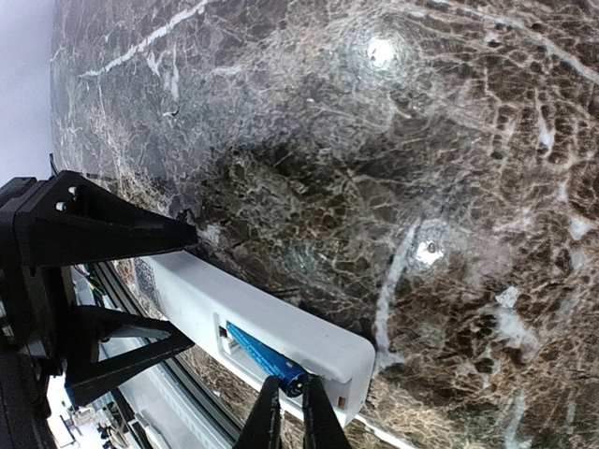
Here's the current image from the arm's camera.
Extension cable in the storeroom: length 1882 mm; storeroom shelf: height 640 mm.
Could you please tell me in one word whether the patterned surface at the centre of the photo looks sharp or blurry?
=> Sharp
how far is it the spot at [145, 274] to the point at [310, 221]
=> Approximately 110 millimeters.
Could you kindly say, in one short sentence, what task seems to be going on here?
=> A battery seems to be being put into or taken out of a white handheld device.
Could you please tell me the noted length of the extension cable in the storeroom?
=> 1882 mm
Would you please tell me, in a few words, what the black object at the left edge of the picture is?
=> A black gripper with pointed jaws
